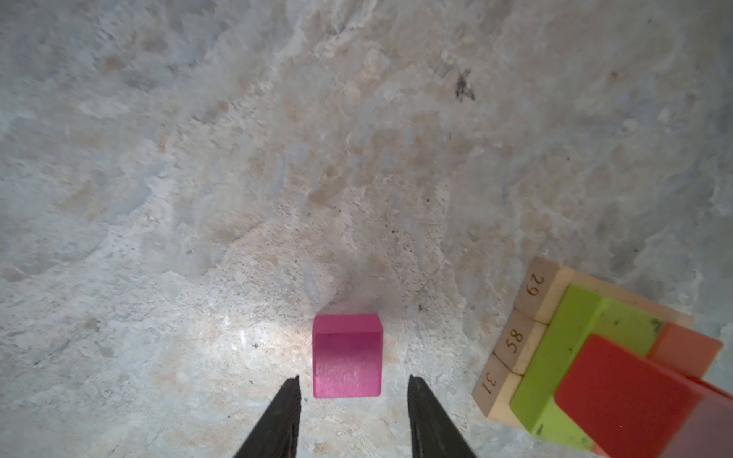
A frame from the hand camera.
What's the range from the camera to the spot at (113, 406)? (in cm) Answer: Around 12.3 cm
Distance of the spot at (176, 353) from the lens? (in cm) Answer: Around 12.0 cm
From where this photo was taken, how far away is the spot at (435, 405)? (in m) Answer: Around 0.078 m
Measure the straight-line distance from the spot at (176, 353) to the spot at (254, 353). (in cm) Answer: Around 3.5 cm
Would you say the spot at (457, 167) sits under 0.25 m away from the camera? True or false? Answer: True
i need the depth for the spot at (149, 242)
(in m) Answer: Around 0.109 m
